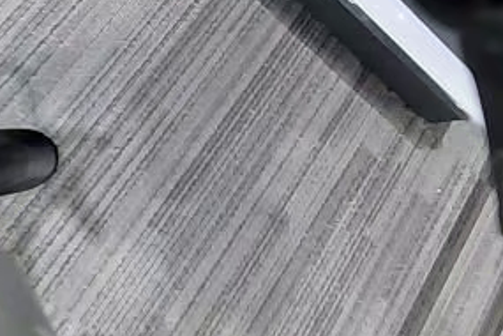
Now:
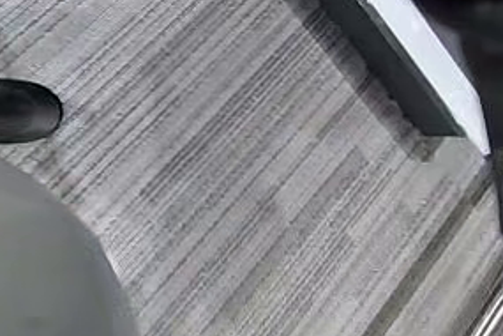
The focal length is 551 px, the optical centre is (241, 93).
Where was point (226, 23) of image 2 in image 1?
[211, 41]
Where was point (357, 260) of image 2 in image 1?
[380, 260]
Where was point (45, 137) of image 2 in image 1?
[43, 182]
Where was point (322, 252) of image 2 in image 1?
[342, 256]
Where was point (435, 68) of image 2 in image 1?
[426, 54]
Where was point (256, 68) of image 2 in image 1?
[248, 80]
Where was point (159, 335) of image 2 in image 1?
out of view
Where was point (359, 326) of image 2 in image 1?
[392, 327]
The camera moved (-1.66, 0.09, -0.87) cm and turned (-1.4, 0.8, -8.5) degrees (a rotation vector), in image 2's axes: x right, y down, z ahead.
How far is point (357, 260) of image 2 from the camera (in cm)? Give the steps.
In image 1: (380, 260)
Lens distortion: small
Without the rotation = (380, 260) rotated by (1.4, -0.8, 8.5) degrees = (346, 263)
Shift in x = 346 - 357 = -11 px
Pixels from centre = 346 - 241 = 105 px
Depth = (focal length * move right - pixels from centre * move ahead) / shift = (551 * (-1.66) - 105 * (-0.87)) / (-11) = (-914.66 - (-91.35)) / (-11) = -823.31 / (-11) = 74.8 cm
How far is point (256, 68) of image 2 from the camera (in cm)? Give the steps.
In image 1: (248, 80)
Lens distortion: small
Without the rotation = (248, 80) rotated by (1.4, -0.8, 8.5) degrees = (243, 67)
Shift in x = 243 - 256 = -13 px
Pixels from centre = 243 - 241 = 2 px
Depth = (focal length * move right - pixels from centre * move ahead) / shift = (551 * (-1.66) - 2 * (-0.87)) / (-13) = (-914.66 - (-1.74)) / (-13) = -912.92 / (-13) = 70.2 cm
